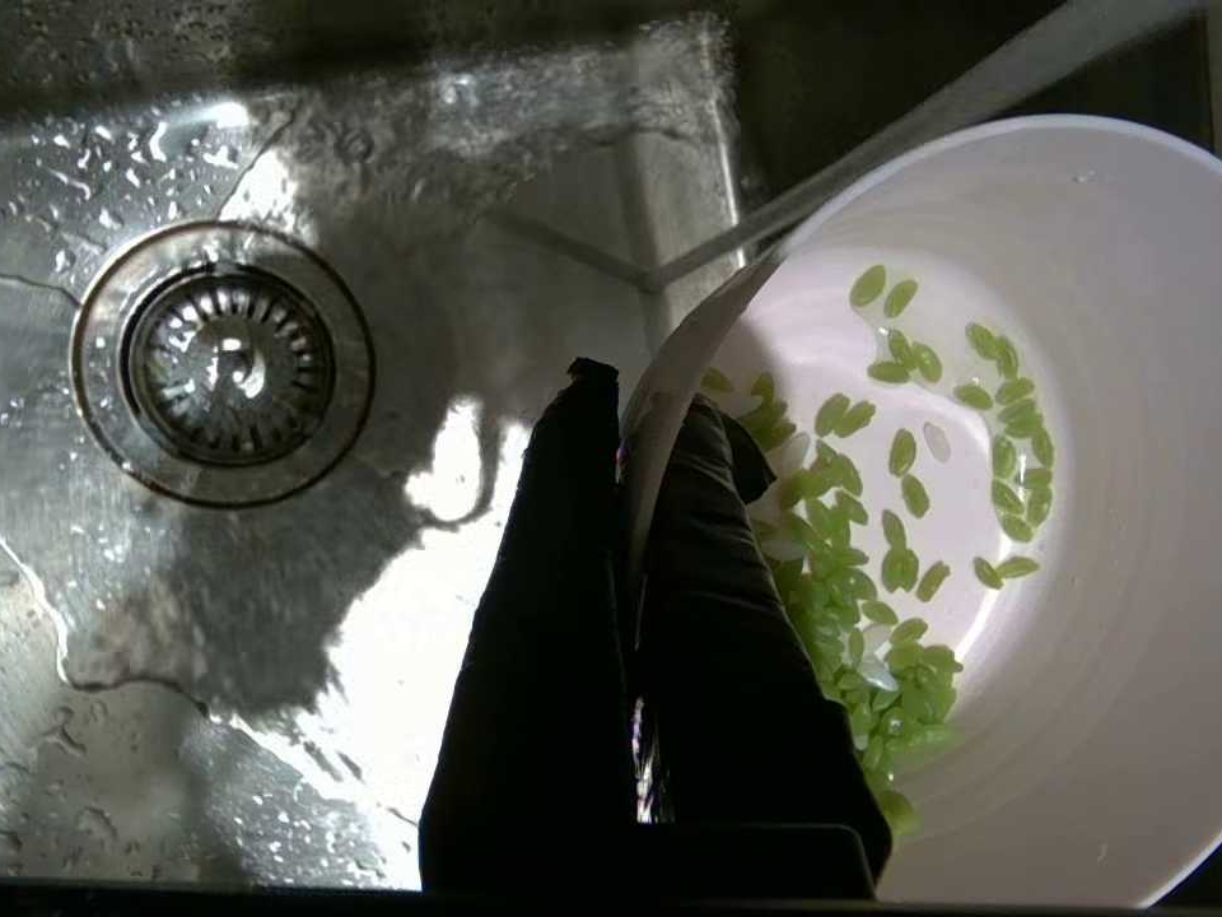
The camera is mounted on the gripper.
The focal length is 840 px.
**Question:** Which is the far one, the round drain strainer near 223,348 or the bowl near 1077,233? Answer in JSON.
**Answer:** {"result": "round drain strainer"}

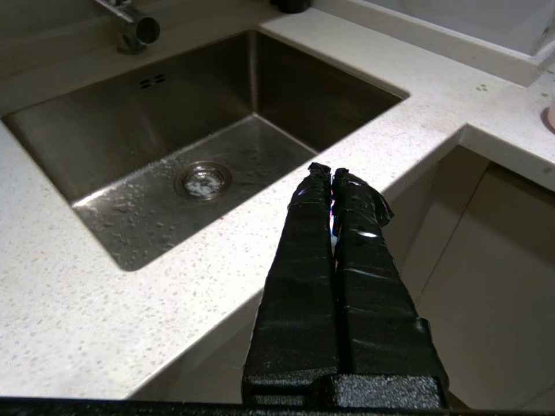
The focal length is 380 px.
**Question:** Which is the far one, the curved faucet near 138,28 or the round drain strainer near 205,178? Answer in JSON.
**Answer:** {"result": "round drain strainer"}

